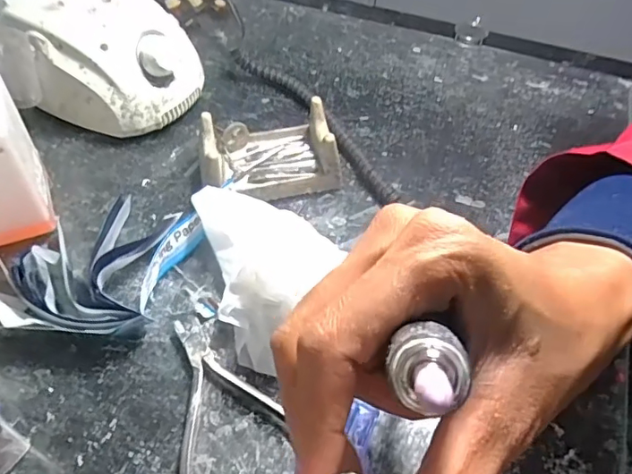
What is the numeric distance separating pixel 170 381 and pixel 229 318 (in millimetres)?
48

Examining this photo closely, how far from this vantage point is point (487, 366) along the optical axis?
0.14 m

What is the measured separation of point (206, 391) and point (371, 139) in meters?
0.24

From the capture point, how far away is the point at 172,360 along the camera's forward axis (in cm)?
30.4

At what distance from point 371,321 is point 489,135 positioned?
1.119 feet

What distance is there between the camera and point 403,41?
51.0cm

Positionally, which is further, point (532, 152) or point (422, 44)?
point (422, 44)

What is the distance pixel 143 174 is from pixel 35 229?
8.5 cm

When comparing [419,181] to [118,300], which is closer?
[118,300]

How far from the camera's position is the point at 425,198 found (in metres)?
0.39

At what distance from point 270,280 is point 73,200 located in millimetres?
169

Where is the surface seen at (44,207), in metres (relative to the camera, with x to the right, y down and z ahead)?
(-0.178, -0.019, 0.344)

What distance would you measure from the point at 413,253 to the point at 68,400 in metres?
0.24

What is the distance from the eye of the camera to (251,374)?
0.30 meters

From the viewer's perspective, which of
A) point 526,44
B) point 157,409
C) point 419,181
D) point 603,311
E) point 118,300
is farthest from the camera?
point 526,44

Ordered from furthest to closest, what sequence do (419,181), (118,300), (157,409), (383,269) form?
1. (419,181)
2. (118,300)
3. (157,409)
4. (383,269)

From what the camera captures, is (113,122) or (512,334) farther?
(113,122)

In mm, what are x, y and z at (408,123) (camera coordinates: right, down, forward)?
(76, -93, 436)

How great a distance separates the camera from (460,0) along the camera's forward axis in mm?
1138

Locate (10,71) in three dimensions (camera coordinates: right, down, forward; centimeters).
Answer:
(-21.9, -11.9, 37.3)

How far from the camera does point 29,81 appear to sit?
0.39 meters

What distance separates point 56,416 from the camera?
28.3cm

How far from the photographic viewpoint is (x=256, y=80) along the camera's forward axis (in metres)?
0.46
